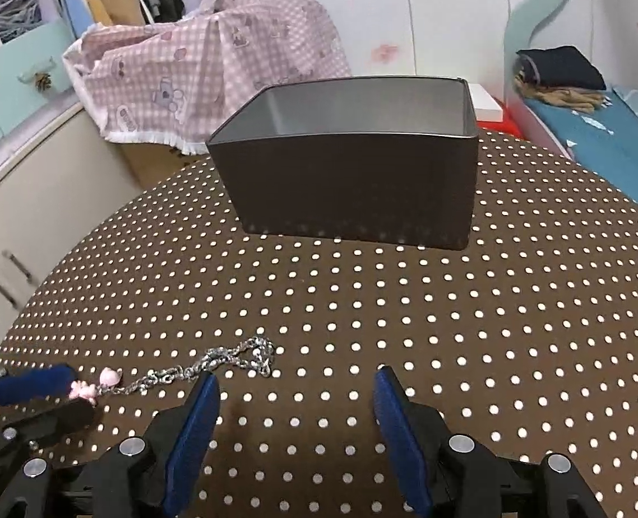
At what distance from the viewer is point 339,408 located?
133mm

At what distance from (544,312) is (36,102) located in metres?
1.082

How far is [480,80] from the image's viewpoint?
119.9 centimetres

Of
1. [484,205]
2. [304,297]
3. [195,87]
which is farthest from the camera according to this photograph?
[195,87]

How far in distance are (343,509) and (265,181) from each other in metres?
0.164

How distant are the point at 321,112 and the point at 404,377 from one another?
140 mm

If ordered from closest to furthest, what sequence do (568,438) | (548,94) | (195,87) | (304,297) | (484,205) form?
1. (568,438)
2. (304,297)
3. (484,205)
4. (195,87)
5. (548,94)

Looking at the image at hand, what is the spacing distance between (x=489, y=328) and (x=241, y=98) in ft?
2.157

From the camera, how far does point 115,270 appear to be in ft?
0.756

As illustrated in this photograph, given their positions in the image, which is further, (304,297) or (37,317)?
(37,317)

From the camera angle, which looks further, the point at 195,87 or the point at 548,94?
the point at 548,94

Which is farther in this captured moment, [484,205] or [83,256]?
[83,256]

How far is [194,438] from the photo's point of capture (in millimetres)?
82

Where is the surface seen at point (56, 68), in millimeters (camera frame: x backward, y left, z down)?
(-658, 712, -572)

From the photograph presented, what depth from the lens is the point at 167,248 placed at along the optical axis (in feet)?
0.767

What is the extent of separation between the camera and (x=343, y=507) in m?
0.104

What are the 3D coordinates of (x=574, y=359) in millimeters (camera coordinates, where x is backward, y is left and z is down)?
(-124, -120, 42)

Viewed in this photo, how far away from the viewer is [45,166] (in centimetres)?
61.0

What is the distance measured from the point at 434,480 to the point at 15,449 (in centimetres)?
16.5

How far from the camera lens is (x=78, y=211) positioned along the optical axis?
72.4 centimetres

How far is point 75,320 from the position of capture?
0.201 metres

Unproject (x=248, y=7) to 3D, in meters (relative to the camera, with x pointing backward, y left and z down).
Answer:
(-0.654, 0.151, -0.608)

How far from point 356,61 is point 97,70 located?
97.1 cm
